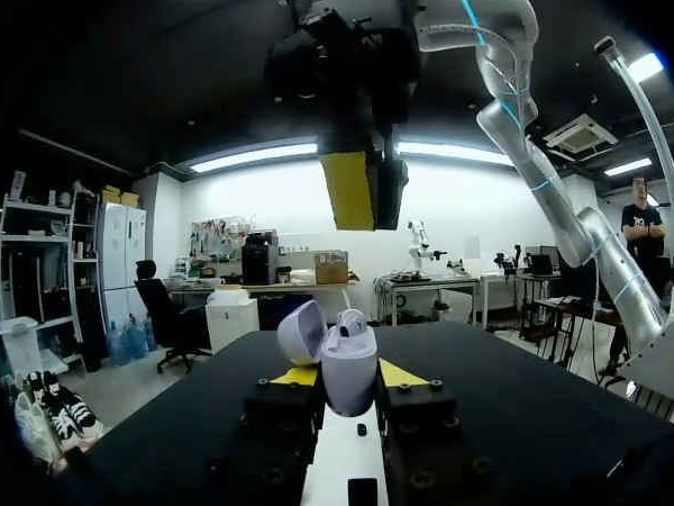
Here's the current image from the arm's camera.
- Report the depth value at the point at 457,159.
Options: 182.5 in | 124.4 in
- 124.4 in
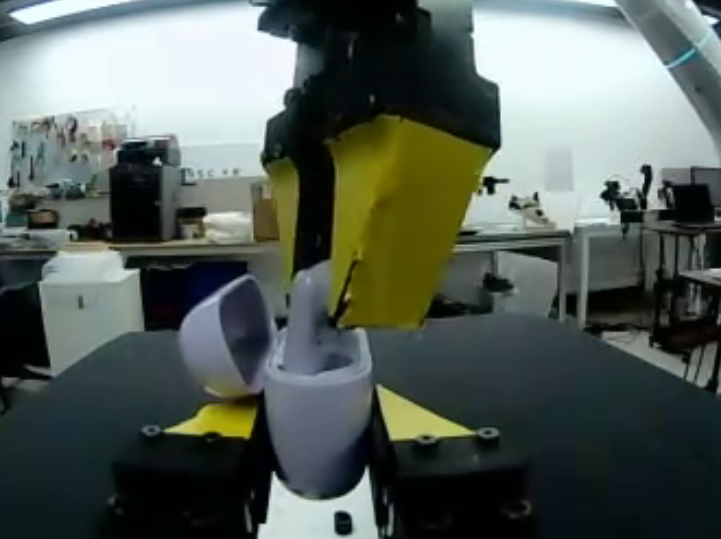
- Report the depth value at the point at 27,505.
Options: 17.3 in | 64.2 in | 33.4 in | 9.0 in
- 9.0 in
